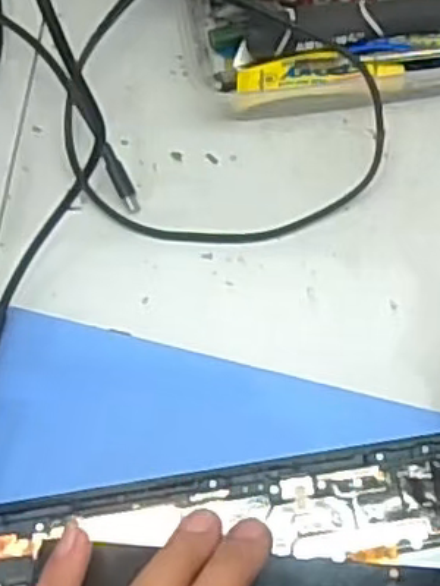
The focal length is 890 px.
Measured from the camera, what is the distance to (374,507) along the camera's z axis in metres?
0.341

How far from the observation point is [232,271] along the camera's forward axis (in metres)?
0.399

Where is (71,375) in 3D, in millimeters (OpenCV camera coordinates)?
(-62, 35, 375)

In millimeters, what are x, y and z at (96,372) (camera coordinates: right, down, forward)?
(-52, 34, 377)

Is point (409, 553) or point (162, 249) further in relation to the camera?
point (162, 249)

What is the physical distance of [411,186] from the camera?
1.354 feet

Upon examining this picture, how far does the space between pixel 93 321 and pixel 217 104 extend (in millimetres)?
125

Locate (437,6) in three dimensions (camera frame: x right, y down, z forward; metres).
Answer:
(0.101, -0.133, 0.408)

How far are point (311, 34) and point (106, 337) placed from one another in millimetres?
162

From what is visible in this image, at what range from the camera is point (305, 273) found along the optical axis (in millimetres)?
398

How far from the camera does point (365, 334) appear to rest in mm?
384

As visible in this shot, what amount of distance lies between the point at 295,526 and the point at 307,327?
9.0 cm

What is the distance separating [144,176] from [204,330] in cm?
8.1

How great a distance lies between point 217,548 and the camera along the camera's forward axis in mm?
308

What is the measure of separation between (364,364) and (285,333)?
3.7 cm

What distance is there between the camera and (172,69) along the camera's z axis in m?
0.437

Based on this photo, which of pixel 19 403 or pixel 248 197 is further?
pixel 248 197

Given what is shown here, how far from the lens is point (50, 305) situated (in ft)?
1.275

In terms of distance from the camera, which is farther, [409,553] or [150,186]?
[150,186]

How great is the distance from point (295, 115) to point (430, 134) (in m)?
0.066

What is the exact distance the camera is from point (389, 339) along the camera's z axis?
38.3cm
